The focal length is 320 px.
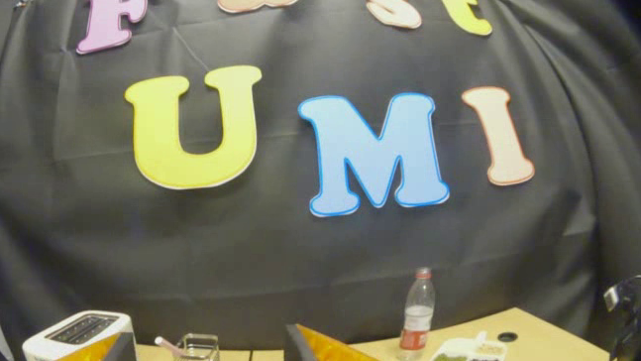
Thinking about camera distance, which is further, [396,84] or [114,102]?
[396,84]

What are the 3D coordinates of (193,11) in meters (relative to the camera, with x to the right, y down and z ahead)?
(-0.329, -0.596, 0.785)

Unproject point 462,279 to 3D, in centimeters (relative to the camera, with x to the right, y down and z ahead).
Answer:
(41.1, 28.0, 76.8)

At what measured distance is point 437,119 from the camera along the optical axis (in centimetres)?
85.2

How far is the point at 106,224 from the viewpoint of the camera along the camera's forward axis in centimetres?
62.1

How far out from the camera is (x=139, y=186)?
652 millimetres

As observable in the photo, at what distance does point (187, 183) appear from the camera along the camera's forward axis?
681 millimetres

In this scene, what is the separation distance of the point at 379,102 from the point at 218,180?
48.2 cm

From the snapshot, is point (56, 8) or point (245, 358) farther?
point (56, 8)

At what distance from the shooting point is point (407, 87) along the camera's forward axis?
85.6cm

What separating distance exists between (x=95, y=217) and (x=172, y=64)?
0.51 metres

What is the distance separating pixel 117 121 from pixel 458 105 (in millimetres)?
965

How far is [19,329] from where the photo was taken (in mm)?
507

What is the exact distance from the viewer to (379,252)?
0.76m

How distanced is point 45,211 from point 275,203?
0.61 meters

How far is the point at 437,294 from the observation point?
751mm

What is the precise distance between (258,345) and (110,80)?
35.23 inches

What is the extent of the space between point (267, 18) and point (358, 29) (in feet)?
0.89

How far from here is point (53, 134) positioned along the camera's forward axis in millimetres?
621

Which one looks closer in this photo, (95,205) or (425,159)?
(95,205)

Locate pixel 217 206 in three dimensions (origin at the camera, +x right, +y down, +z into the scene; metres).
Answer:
(-0.235, 0.069, 0.696)
